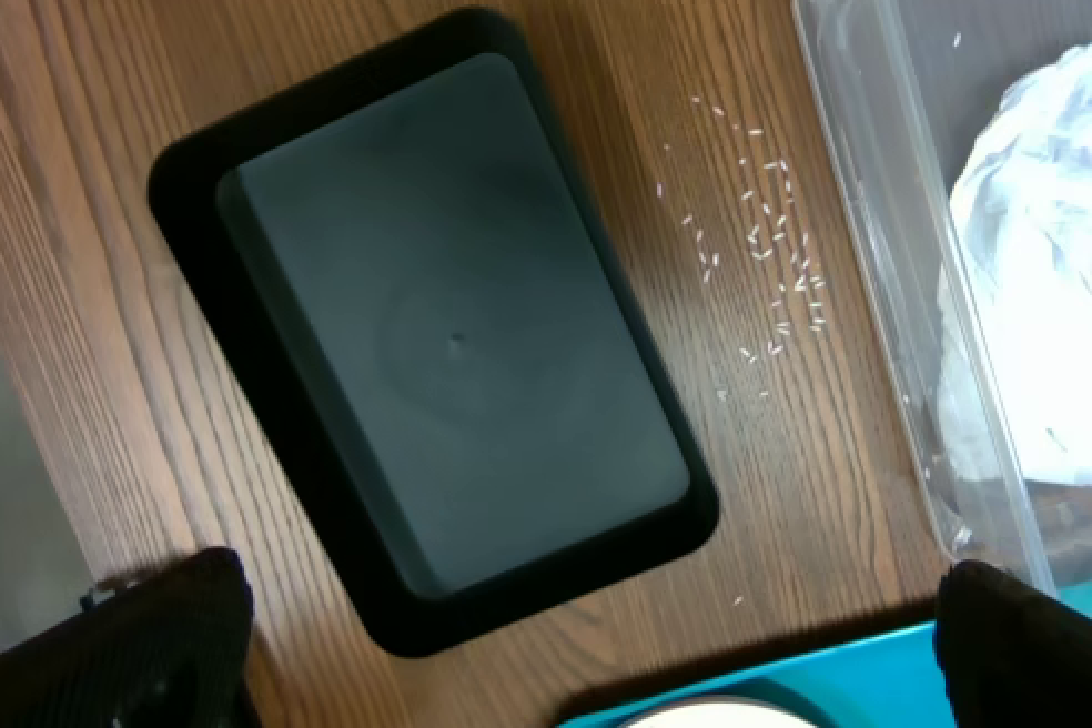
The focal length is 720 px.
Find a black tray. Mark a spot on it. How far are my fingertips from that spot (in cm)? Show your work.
Where the fingertips would meet: pixel (590, 591), depth ≈ 9.5 cm
Black tray: pixel (376, 214), depth ≈ 36.4 cm
Forward = object depth − fingertip depth = 36.4 − 9.5 = 26.9 cm
Right of the fingertips ≈ -11.1 cm
Down from the fingertips ≈ -9.5 cm
Total distance = √(forward² + right² + down²) = √(26.9² + (-11.1)² + (-9.5)²) = 30.6 cm
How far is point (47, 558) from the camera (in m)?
1.301
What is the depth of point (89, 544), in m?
0.396
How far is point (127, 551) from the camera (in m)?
0.396
